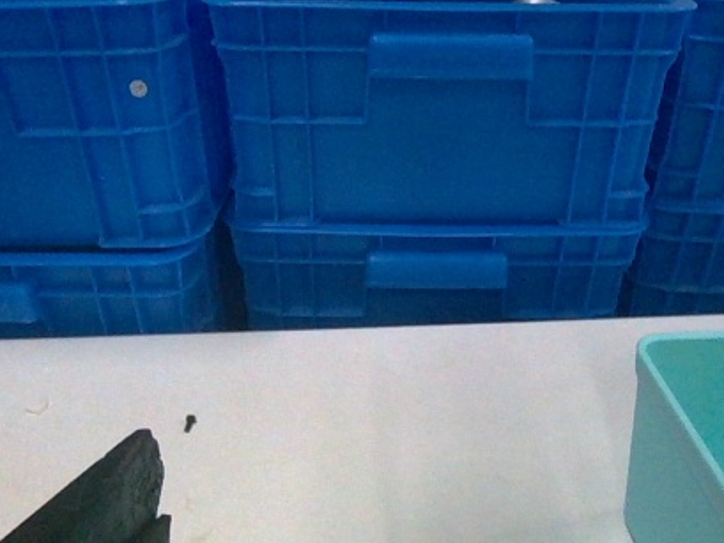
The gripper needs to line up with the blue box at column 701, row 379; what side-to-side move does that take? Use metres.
Roughly 0.136m right.

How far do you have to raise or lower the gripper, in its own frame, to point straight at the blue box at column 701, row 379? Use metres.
You'd move 0.140m down.

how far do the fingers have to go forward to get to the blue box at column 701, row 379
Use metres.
0.188m along the approach axis.

